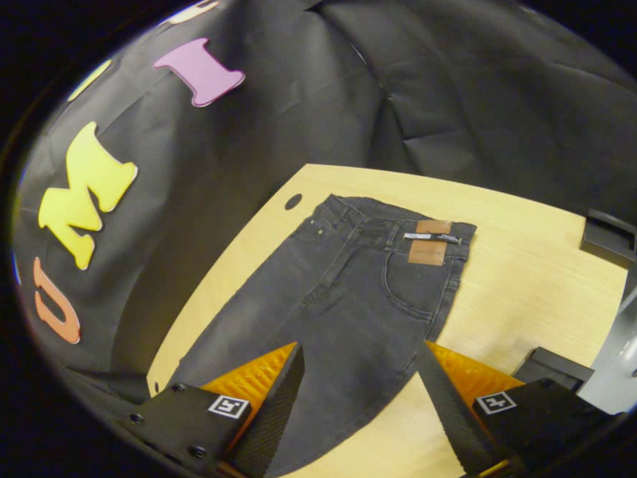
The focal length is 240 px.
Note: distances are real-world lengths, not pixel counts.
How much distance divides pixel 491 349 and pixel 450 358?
0.368 feet

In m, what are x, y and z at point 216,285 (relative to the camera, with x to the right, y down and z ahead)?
(-0.282, 0.137, 0.579)

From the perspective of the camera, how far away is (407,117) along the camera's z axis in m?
0.699

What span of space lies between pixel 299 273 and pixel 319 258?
0.046m

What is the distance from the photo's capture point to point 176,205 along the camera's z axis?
529mm

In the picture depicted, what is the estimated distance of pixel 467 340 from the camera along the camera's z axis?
172 mm

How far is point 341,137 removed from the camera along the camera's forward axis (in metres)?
0.687

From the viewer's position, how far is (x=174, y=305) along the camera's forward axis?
0.633m

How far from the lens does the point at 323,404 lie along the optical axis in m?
0.207

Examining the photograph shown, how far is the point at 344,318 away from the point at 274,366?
0.575 feet

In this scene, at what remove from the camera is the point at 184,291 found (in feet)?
2.114

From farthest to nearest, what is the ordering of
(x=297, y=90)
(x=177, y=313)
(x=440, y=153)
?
(x=440, y=153)
(x=177, y=313)
(x=297, y=90)

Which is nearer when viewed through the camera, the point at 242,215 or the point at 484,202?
the point at 484,202

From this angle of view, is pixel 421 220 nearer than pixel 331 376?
No

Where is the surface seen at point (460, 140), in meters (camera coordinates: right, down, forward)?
(0.500, -0.426, 0.664)

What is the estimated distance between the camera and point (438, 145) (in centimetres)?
73.6

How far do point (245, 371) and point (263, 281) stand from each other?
0.345 meters

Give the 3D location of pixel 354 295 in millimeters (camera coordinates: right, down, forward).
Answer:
(44, 81, 283)

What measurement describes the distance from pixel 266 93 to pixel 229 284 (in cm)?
59.6

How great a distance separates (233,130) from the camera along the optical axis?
541 mm

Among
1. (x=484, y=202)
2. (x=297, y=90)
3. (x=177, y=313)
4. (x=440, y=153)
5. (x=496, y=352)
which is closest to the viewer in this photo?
(x=496, y=352)

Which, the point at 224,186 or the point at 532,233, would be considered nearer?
the point at 532,233

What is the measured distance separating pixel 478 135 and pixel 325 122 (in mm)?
536
